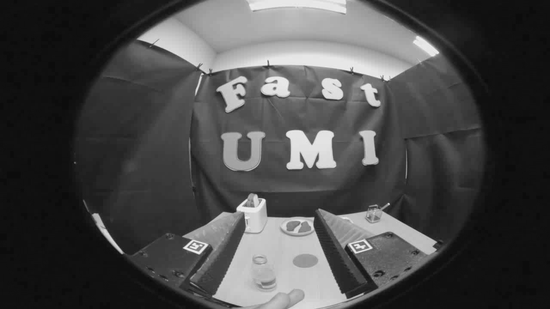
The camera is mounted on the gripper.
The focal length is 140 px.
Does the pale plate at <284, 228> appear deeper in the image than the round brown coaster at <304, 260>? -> yep
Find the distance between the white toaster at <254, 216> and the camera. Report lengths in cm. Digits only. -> 61.7
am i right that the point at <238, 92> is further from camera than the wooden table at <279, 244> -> yep
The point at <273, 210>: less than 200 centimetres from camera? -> yep
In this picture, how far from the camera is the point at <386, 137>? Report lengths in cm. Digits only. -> 91.6
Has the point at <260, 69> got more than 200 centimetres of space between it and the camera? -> nope
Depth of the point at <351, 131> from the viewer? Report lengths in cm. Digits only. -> 93.7
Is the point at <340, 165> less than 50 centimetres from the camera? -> nope
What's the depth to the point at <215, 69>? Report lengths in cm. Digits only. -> 102.9
